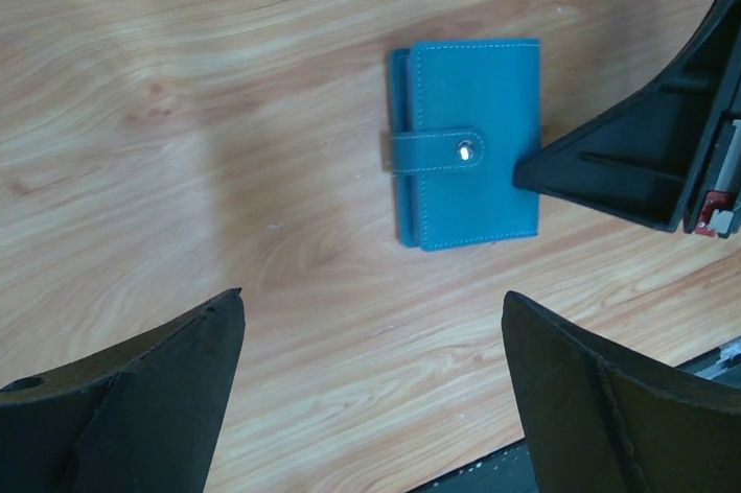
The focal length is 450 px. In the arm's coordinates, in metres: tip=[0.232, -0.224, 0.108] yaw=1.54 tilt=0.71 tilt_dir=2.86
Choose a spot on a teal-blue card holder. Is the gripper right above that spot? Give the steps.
Teal-blue card holder: pixel (464, 83)
Going straight down, the gripper lands at: (332, 241)
Gap right in the picture ~ 0.063 m
Gap up in the picture ~ 0.082 m
Picture right, in the arm's axes = (cos(yaw), sin(yaw)) = (cos(1.54), sin(1.54)) = (0.031, 1.000)
Picture up, in the arm's axes = (-sin(yaw), cos(yaw)) = (-1.000, 0.031)
Move = gap right * picture right + gap up * picture up = 0.063 * (0.031, 1.000) + 0.082 * (-1.000, 0.031) = (-0.080, 0.066) m
New position = tip + move = (0.232, -0.224) + (-0.080, 0.066) = (0.152, -0.158) m
Length of the move = sqrt((-0.080)**2 + 0.066**2) = 0.104 m
Lined up (within 0.02 m)? 0.104 >= 0.02, so no
